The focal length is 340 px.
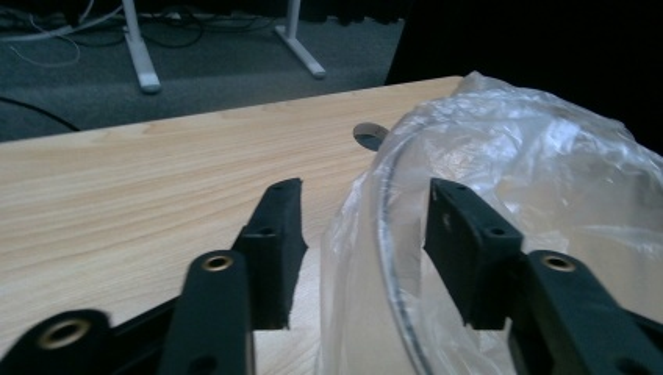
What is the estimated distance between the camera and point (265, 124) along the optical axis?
352 millimetres

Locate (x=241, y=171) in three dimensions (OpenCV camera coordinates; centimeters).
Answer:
(-8.0, -1.5, 30.4)

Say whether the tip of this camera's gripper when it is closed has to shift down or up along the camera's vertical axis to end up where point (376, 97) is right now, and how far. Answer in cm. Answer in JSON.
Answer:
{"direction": "up", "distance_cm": 12.3}

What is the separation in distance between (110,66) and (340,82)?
98.6 cm

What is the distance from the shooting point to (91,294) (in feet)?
0.689

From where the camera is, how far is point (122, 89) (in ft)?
4.198

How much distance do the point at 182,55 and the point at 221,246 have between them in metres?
1.532

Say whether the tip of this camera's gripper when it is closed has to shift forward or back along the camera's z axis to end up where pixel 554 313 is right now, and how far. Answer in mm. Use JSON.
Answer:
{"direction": "back", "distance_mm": 59}

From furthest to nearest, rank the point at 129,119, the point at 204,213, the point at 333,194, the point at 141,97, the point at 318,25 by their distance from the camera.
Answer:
the point at 318,25, the point at 141,97, the point at 129,119, the point at 333,194, the point at 204,213

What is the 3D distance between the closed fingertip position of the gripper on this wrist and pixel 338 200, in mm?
194

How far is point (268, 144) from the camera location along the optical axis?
33.3 centimetres

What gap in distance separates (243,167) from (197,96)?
1.185 m

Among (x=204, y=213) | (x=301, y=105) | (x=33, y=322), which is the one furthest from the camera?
(x=301, y=105)

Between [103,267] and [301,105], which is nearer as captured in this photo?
[103,267]

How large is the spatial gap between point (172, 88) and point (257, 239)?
147.2 cm

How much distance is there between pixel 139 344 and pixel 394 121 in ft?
1.256

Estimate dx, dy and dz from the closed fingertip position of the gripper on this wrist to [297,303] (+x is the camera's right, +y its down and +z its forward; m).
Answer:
(-0.034, 0.075, 0.124)

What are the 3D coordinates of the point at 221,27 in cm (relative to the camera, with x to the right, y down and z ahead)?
(-57.0, -83.6, 175.7)

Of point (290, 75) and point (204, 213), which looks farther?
point (290, 75)

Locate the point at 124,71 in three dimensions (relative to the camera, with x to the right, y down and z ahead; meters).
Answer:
(-0.833, -0.471, 1.357)

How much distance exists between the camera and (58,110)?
1.144m

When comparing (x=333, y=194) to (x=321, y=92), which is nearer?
(x=333, y=194)

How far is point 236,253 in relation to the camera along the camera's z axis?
71 mm

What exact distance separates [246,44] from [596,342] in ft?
6.146

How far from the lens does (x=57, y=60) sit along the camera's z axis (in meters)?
1.310

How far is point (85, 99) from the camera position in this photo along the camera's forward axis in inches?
47.40

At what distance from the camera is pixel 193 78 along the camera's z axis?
4.649 ft
